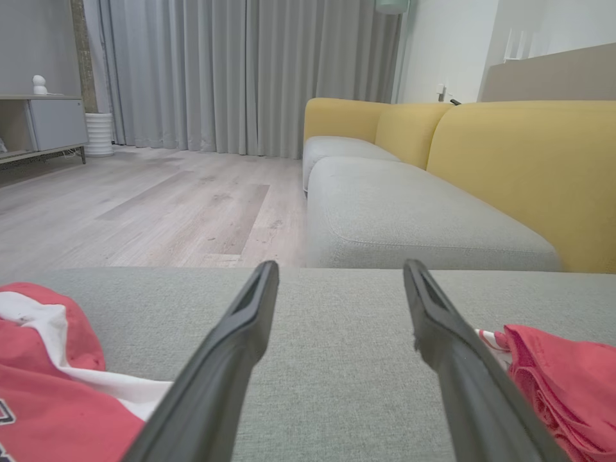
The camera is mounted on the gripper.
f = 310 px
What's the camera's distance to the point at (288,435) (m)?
The point at (288,435) sits about 0.193 m away.
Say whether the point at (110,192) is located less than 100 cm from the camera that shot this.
No
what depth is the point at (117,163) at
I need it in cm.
266.6 cm from the camera.
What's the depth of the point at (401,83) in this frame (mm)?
3085 mm from the camera.
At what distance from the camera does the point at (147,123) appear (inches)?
It's roughly 136.5 in from the lens.
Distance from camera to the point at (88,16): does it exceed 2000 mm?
Yes
